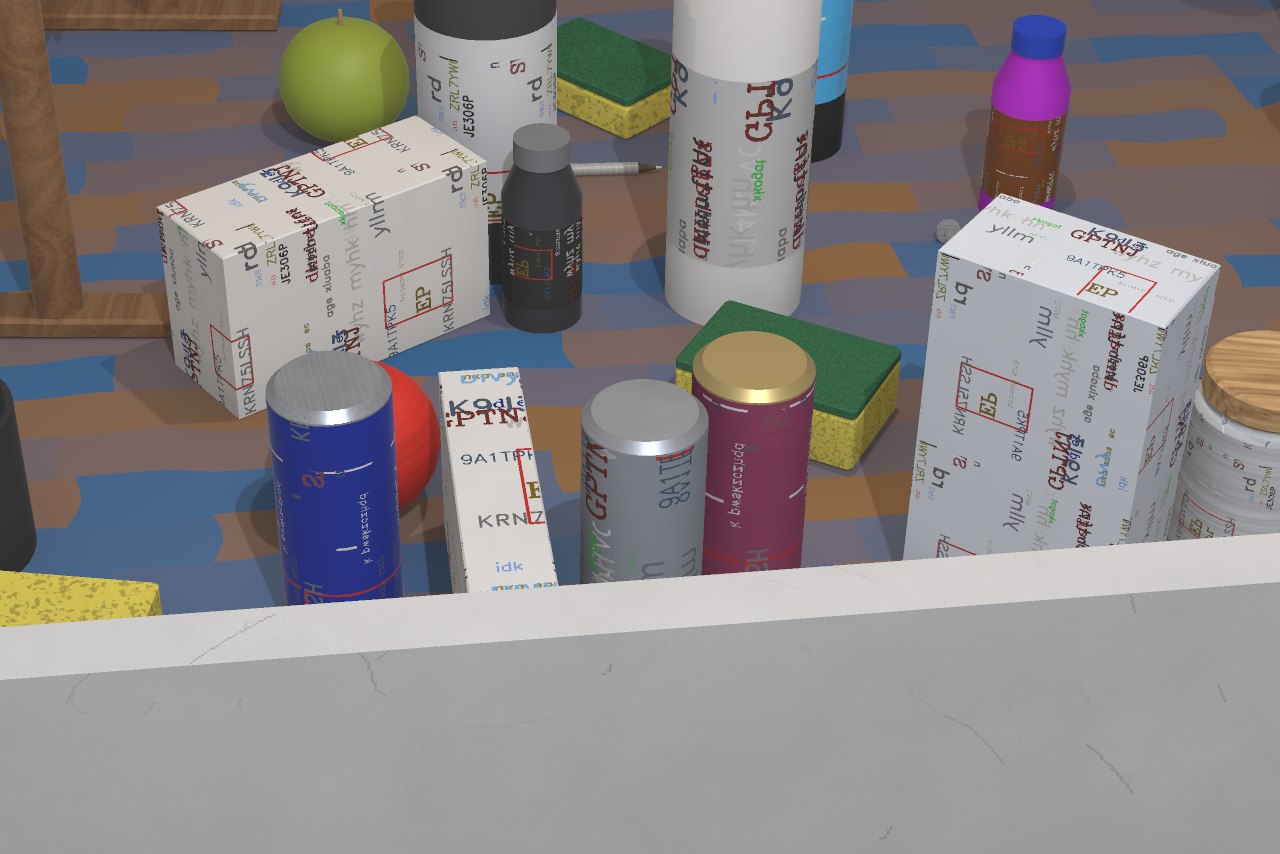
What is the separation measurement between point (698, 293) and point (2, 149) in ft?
1.498

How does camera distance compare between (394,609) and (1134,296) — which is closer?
(394,609)

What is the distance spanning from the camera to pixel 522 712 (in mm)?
586

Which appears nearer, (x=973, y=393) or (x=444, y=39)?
(x=973, y=393)

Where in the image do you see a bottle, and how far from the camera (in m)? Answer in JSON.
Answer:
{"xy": [542, 233], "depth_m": 1.191}

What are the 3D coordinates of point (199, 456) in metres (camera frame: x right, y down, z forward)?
(-0.220, 0.015, 1.132)

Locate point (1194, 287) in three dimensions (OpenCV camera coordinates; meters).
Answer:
(0.228, -0.057, 0.933)

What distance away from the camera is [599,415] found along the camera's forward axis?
36.88 inches

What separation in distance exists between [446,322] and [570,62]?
0.274m

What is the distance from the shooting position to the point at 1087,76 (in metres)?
1.488

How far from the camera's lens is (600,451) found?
36.59 inches

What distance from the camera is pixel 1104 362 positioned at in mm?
934

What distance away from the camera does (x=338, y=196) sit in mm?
1150

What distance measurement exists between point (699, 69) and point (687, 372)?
154 mm

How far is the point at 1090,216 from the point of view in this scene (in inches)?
52.79

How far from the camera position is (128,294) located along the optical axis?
1229 mm

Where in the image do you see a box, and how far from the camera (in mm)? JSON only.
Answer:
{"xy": [326, 258], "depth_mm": 1144}

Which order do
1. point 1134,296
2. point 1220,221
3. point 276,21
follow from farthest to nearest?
point 276,21, point 1220,221, point 1134,296

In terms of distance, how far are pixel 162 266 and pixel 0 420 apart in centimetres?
27.3
